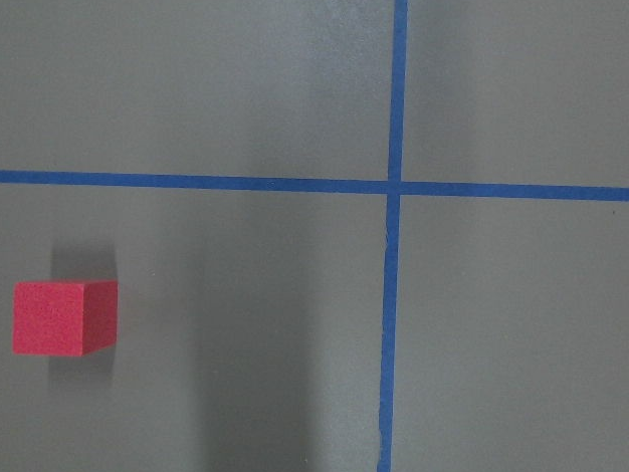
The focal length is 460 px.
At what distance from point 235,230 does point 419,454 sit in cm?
22.2

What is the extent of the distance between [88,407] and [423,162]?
0.325m

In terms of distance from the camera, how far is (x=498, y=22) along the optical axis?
35.6 centimetres

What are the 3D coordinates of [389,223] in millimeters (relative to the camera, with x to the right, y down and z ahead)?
(58, -10, 357)

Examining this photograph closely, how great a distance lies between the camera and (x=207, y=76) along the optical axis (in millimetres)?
368

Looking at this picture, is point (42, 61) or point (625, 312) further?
point (42, 61)

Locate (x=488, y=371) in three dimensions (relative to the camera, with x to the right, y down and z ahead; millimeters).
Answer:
(132, 102, 350)

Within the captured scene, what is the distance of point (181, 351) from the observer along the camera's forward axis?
36.4cm

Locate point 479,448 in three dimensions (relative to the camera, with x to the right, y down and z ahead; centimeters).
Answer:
(12.5, 16.0, 34.9)

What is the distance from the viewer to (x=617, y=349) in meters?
0.346

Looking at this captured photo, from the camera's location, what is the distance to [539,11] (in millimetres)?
354

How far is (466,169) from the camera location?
355mm

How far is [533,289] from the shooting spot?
0.350 meters

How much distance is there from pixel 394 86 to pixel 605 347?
254mm

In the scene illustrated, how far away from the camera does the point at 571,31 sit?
0.353 meters

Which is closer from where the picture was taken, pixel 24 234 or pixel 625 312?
pixel 625 312

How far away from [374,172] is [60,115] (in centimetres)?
25.6

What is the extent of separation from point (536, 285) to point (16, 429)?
42.2 cm

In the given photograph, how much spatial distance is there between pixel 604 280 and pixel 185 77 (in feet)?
1.177

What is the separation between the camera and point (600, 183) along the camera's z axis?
1.144ft
